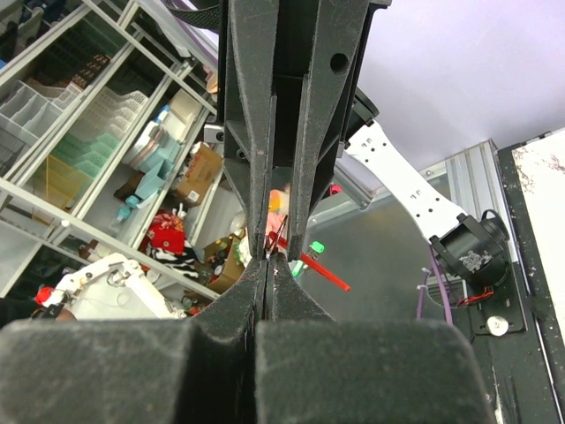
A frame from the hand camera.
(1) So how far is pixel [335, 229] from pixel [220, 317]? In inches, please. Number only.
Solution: 32.8
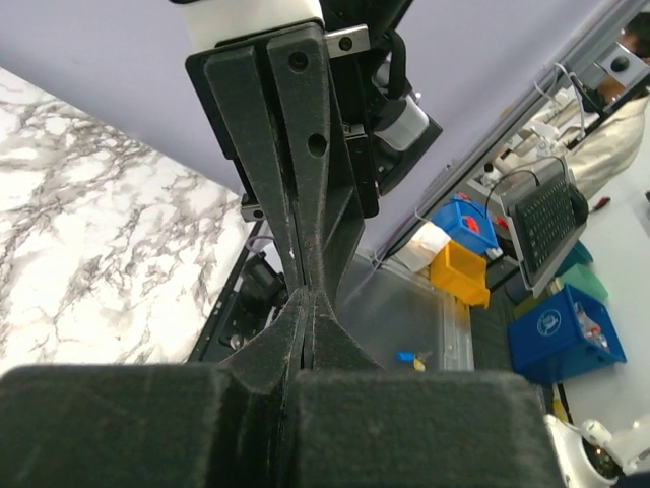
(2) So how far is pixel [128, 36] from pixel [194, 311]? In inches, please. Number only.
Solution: 21.4
